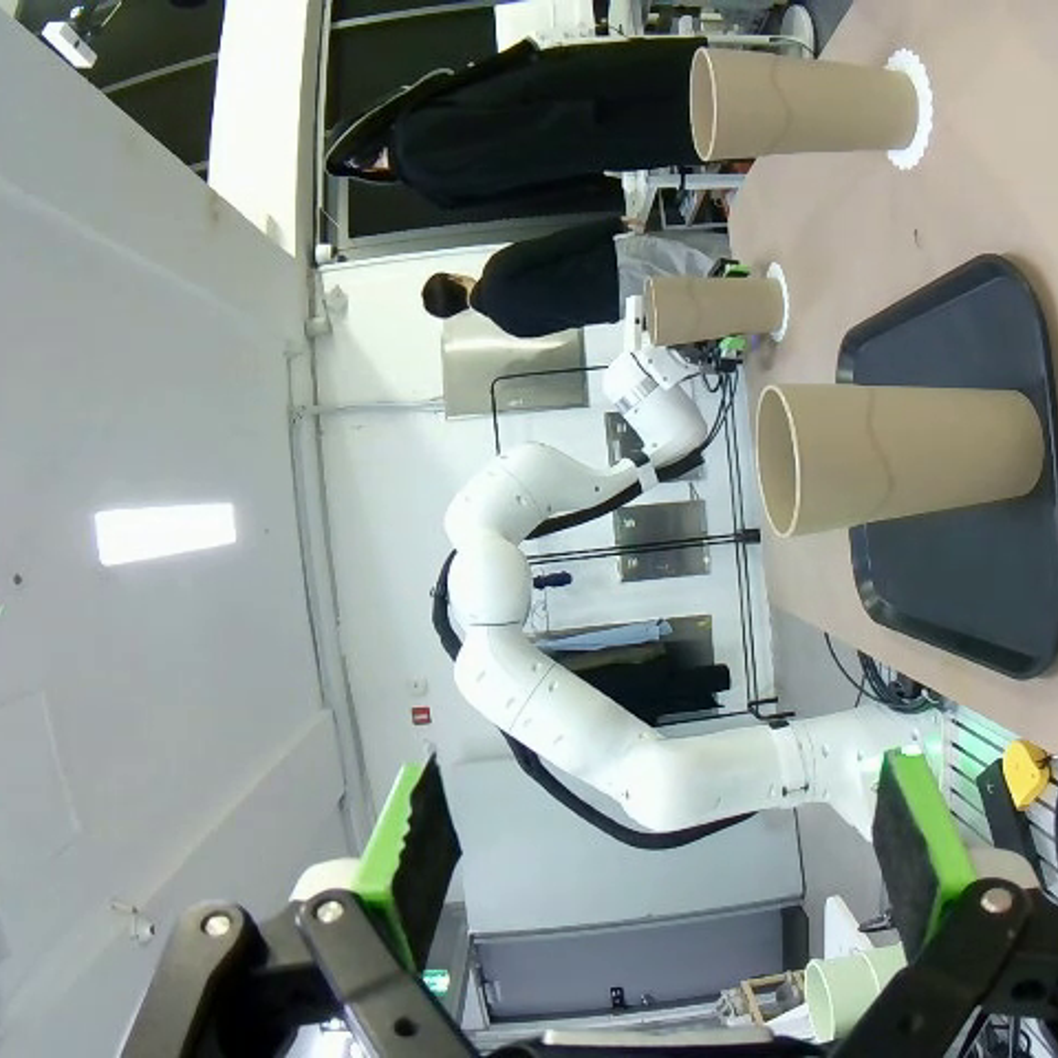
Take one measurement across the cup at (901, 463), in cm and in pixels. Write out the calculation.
Real size: about 7.2 cm
Opposite edges: (895, 385), (905, 515)
Apparent size = sqrt((905 - 895)^2 + (515 - 385)^2) = 130 px
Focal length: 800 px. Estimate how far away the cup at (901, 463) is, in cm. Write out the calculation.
Distance = focal length * real size / apparent size = 800 * 7.2 / 130 = 44.3 cm
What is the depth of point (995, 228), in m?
0.444
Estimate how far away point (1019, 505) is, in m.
0.461
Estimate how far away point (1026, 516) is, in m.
0.456
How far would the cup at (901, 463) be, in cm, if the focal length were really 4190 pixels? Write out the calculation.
Distance = focal length * real size / apparent size = 4190 * 7.2 / 130 = 232.1 cm
